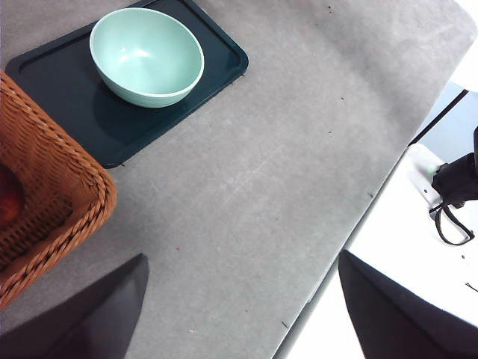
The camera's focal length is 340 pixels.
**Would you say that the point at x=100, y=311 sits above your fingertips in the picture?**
No.

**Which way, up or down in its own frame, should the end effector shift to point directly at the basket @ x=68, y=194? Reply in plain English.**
In the gripper frame, the vertical direction toward the basket @ x=68, y=194 is down.

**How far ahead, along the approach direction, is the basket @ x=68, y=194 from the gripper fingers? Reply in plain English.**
Along the tool axis, the basket @ x=68, y=194 sits beyond the tool tip by 7.6 in.

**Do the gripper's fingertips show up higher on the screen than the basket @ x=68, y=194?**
No.

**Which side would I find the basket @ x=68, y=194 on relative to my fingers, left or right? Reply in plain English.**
In this image, the basket @ x=68, y=194 sits on the gripper's left.

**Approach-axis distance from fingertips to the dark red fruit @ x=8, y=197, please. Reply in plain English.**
The remaining forward travel before the fingers are even with the dark red fruit @ x=8, y=197 is 5.7 in.

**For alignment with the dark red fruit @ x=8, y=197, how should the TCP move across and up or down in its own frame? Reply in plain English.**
Aligning the claw with the dark red fruit @ x=8, y=197 in the gripper frame takes 7.5 in to the left and 1.5 in down.

